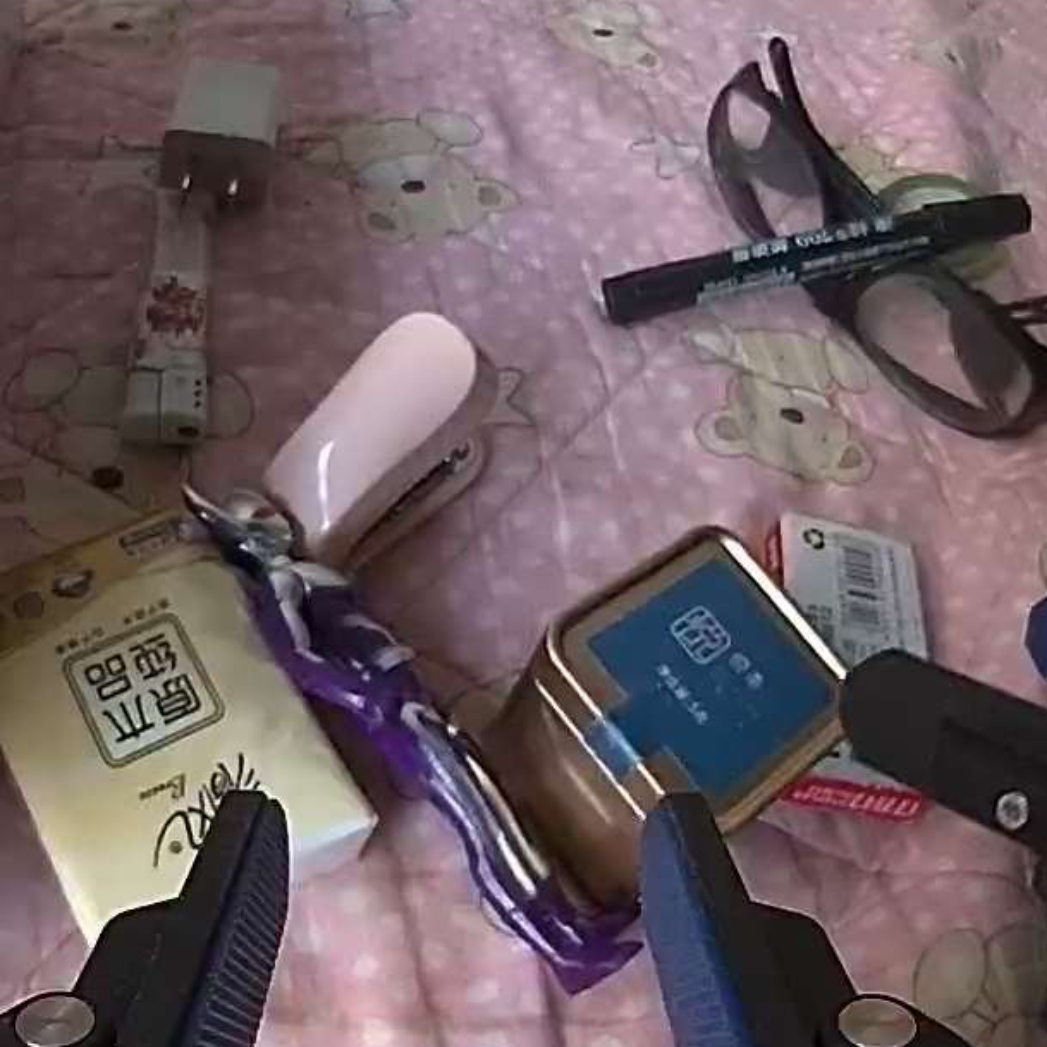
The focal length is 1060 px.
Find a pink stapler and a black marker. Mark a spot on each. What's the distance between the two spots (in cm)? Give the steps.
Pink stapler: at (385, 451), depth ≈ 21.0 cm
Black marker: at (949, 226), depth ≈ 27.4 cm
Offset in the image plane ≈ 17.4 cm
Depth offset = 27.4 - 21.0 = 6.4 cm
Distance = √(offset in the image plane² + depth offset²) = √(17.4² + 6.4²) = 18.5 cm
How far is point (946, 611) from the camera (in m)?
0.26
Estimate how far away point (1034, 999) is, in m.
0.19
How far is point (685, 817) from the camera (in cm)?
11.2
